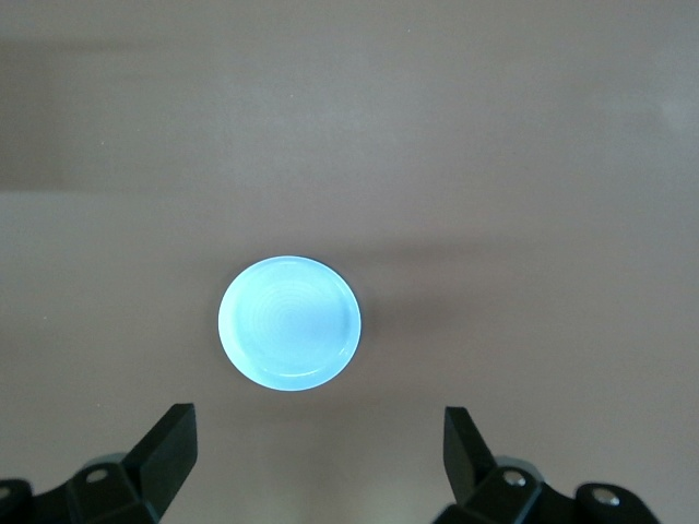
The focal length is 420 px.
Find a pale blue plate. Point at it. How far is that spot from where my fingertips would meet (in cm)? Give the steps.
Where the fingertips would meet: pixel (324, 417), depth ~ 16.4 cm
Pale blue plate: pixel (289, 321), depth ~ 56.5 cm
Forward = object depth - fingertip depth = 56.5 - 16.4 = 40.1 cm
Right of the fingertips ~ -7.2 cm
Down from the fingertips ~ 1.7 cm
Total distance = sqrt(forward**2 + right**2 + down**2) = sqrt(40.1**2 + (-7.2)**2 + 1.7**2) = 40.8 cm
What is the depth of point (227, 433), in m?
0.595
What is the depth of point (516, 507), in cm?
9.5
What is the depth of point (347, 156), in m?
0.530
